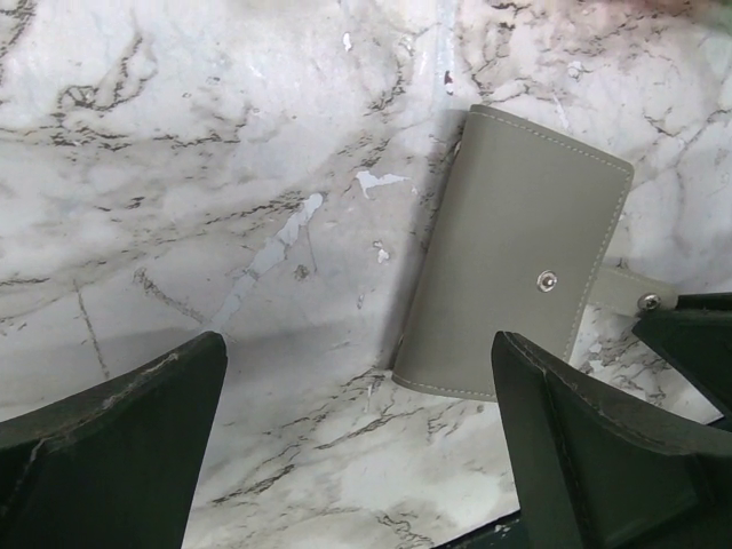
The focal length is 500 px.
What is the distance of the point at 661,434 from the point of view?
0.070m

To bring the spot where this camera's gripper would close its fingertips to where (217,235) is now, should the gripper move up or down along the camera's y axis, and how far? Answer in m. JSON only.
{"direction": "up", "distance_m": 0.033}

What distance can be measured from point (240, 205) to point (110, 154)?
3.7cm

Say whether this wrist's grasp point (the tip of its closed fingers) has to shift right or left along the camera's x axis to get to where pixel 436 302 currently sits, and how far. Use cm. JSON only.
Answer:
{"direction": "right", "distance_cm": 2.7}

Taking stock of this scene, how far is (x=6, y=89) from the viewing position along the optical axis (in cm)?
12.4

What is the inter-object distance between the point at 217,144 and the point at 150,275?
43 mm

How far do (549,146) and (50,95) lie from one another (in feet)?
0.497

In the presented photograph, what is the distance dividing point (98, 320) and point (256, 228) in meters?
0.053

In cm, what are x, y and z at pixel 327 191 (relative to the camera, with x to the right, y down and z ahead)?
(-1.3, -2.7, 16.5)

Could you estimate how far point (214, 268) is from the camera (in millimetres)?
156

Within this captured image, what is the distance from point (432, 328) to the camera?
0.593 feet

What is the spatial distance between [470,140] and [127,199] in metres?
0.109

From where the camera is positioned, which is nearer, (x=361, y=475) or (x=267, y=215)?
(x=267, y=215)

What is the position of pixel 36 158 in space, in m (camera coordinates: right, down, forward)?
(-0.085, -0.030, 0.130)

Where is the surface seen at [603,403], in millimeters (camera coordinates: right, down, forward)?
(43, 23, 88)

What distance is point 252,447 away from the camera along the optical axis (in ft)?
0.584

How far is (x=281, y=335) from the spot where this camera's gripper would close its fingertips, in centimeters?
3.6

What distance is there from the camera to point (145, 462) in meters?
0.098

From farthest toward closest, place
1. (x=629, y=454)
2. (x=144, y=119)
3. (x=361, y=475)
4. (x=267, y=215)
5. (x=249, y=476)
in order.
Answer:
1. (x=361, y=475)
2. (x=249, y=476)
3. (x=267, y=215)
4. (x=144, y=119)
5. (x=629, y=454)

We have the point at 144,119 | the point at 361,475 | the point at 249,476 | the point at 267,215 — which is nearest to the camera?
the point at 144,119

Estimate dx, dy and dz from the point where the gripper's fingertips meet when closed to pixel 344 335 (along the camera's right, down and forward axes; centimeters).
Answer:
(-0.6, 0.2, 3.4)

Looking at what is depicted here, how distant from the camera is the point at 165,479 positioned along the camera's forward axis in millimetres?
108

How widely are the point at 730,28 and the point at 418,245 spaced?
0.193m

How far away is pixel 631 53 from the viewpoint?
20.7 cm

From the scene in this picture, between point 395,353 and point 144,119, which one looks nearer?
point 144,119

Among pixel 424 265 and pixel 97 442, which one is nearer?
pixel 97 442

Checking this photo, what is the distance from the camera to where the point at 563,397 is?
0.304ft
